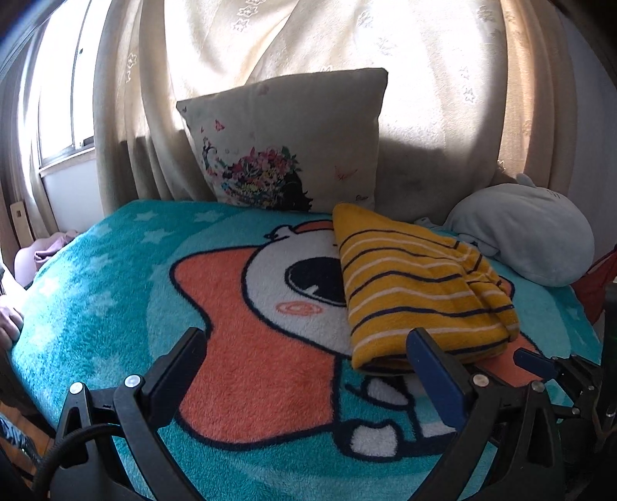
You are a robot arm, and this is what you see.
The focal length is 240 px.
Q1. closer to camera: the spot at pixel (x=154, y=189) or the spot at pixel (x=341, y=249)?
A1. spot at pixel (x=341, y=249)

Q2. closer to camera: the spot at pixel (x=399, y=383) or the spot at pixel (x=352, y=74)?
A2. spot at pixel (x=399, y=383)

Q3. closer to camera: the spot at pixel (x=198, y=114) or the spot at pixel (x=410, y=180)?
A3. spot at pixel (x=198, y=114)

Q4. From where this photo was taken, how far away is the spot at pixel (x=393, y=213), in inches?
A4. 20.8

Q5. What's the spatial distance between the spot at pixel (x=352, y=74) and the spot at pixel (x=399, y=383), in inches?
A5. 15.4

